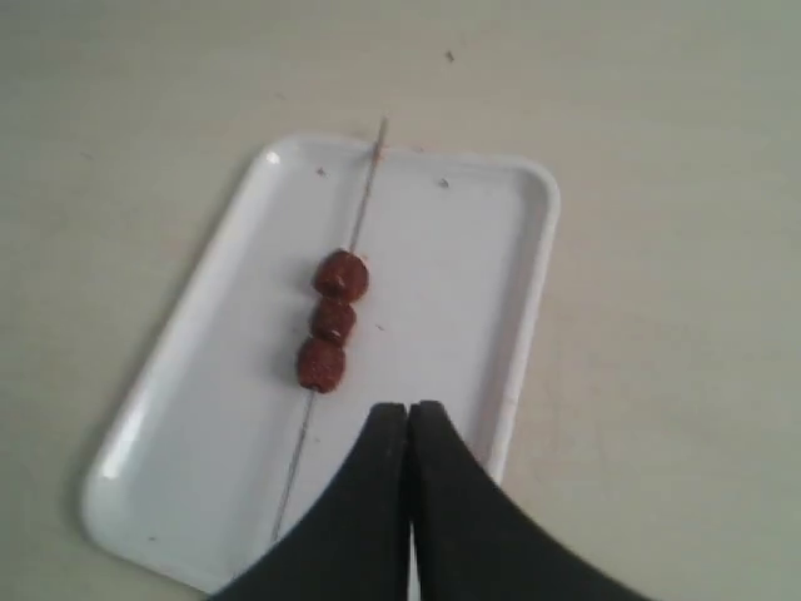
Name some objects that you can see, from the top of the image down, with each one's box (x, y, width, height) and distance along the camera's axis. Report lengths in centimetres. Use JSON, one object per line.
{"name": "white tray", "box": [83, 136, 476, 456], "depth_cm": 30.3}
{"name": "skewer with red balls", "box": [297, 249, 72, 144], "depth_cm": 32.7}

